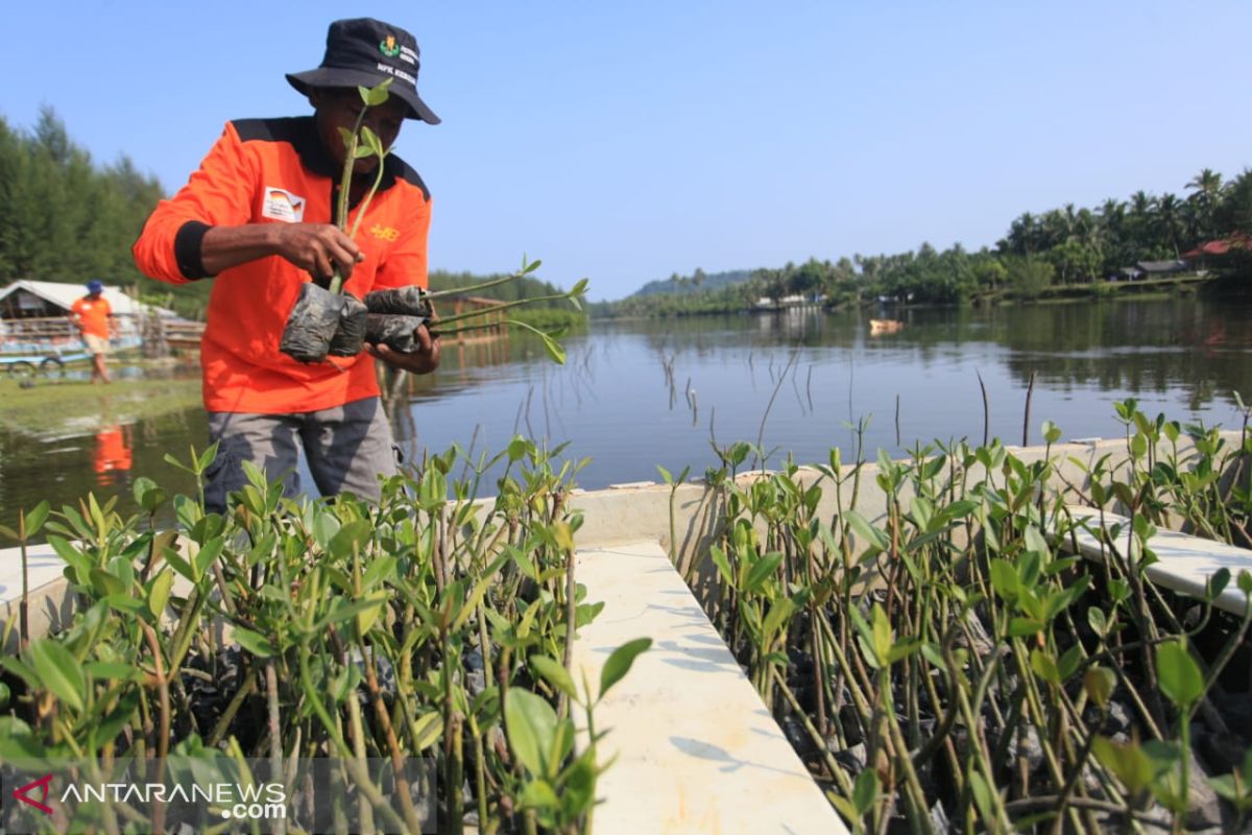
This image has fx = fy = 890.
If I'm looking through this camera, how far away is the point at [229, 385]?
=> 1.86 m
which one closer to camera, the point at [316, 251] or the orange jacket seen at [275, 282]?
=> The point at [316, 251]
What's the straight distance from the black bucket hat seen at [368, 63] over to the gray cargo pants seen at [321, 439]?
=> 0.82 m
How far is the orange jacket seen at [275, 282] to the point at [229, 385]?
=> 0.24 m
What's the range from the camera to the black bucket hat?
=> 1.80 m
What's the distance to the point at [233, 189] from the camera position?
=> 1.82 m
What depth would a depth sensor at the camera report for the gray cargo pants?
=> 2.02 m
